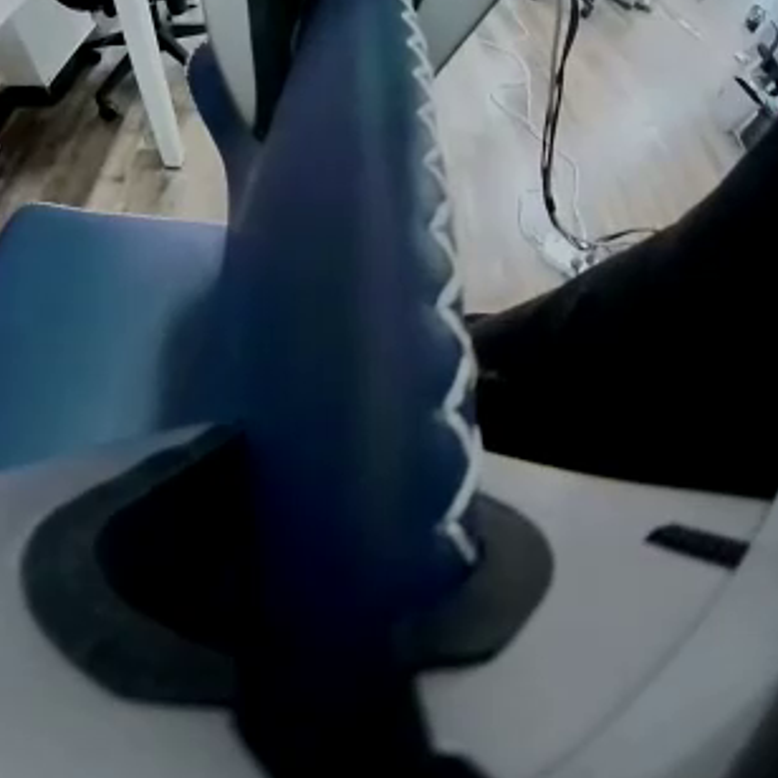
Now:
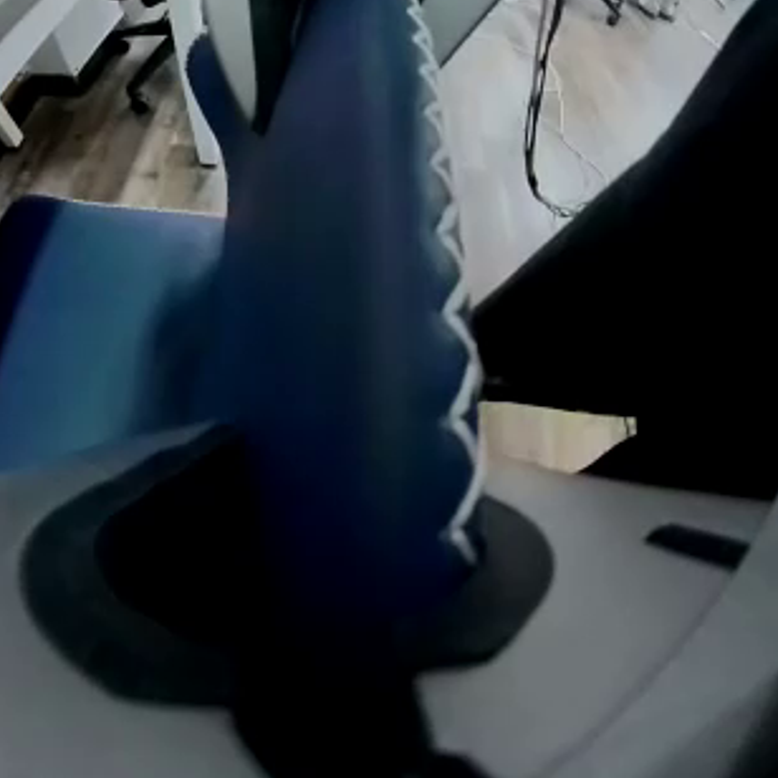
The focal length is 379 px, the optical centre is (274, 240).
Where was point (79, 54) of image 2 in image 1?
[51, 65]
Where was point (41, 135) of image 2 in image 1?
[16, 144]
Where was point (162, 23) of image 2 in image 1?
[122, 32]
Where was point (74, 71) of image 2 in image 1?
[46, 82]
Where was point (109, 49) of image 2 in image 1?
[81, 60]
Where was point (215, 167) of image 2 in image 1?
[180, 170]
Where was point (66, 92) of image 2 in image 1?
[40, 102]
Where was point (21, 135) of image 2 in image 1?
out of view
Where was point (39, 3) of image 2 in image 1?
out of view
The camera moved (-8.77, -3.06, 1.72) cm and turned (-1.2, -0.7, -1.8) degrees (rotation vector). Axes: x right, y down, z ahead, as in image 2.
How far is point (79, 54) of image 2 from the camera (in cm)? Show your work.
Match in image 1: (51, 65)
Lens distortion: too large to triangulate
Depth by eye: about 110.7 cm
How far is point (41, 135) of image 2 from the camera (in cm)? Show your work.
Match in image 1: (16, 144)
Lens distortion: too large to triangulate
Depth by eye: about 110.9 cm
